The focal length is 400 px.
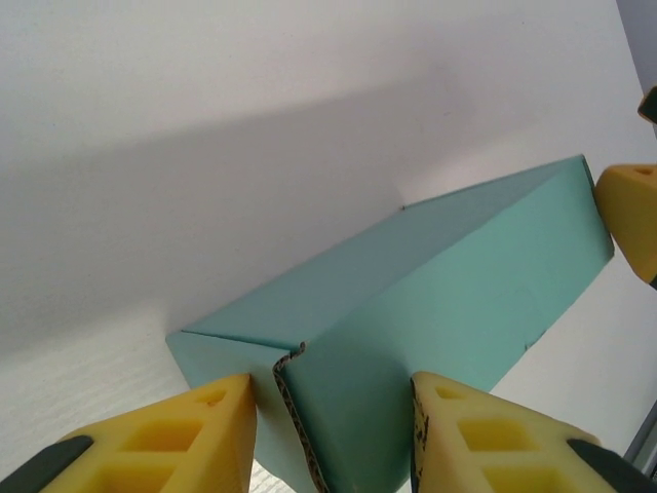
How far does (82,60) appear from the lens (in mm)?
155

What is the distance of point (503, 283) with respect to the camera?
0.121 metres

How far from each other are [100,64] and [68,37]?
0.013 metres

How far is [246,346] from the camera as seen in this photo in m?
0.095

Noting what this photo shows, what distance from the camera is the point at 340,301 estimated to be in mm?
101

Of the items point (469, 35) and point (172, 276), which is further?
point (469, 35)

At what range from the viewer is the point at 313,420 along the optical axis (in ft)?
0.256

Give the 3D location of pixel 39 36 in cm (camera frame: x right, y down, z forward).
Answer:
(-10.6, -7.8, 14.9)

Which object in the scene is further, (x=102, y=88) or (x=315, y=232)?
(x=315, y=232)

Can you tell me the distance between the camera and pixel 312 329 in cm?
8.7

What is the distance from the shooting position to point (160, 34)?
173 mm

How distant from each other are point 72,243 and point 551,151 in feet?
1.149

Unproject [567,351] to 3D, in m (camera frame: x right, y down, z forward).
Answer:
(0.189, 0.082, 0.311)

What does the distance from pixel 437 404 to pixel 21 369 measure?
138 millimetres

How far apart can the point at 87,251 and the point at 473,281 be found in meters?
0.135

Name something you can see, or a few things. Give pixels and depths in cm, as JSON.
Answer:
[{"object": "box", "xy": [452, 289], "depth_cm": 10.8}]

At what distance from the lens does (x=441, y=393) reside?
0.081 m
